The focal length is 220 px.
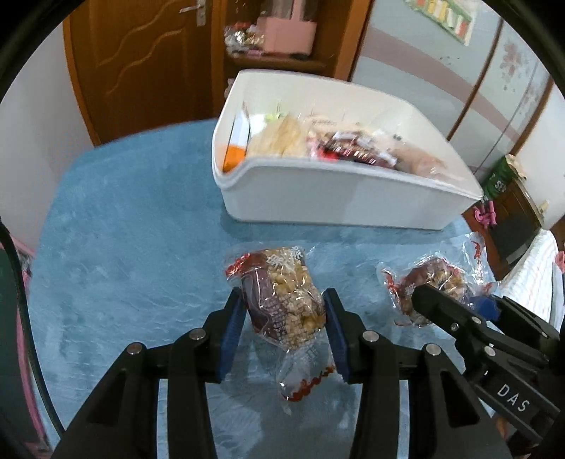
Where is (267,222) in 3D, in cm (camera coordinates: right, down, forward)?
(-1.2, -1.5, 20.3)

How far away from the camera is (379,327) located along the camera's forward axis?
0.161m

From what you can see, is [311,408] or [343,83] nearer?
[311,408]

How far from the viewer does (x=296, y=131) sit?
165 millimetres

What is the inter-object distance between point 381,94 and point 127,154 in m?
0.417

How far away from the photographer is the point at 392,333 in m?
0.159

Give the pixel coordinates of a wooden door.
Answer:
(141, 64)

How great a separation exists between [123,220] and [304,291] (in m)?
0.202

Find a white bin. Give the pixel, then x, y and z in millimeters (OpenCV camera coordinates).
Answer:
(335, 198), at (44, -33, 168)

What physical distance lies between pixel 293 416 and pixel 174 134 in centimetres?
36.7

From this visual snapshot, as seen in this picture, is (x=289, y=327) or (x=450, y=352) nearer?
(x=289, y=327)

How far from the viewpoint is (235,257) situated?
7.19 inches

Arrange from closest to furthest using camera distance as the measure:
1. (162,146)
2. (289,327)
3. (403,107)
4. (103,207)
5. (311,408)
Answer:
1. (289,327)
2. (311,408)
3. (103,207)
4. (162,146)
5. (403,107)

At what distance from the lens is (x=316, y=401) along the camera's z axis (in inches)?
4.98

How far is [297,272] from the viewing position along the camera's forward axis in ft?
0.346

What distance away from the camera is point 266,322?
0.288 ft

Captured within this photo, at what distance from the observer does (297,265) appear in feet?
0.356

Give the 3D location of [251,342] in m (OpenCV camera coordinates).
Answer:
(-0.022, 0.076, 0.147)

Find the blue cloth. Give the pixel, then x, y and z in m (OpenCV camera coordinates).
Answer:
(124, 247), at (-0.151, 0.008, 0.170)

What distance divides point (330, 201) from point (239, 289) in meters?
0.108
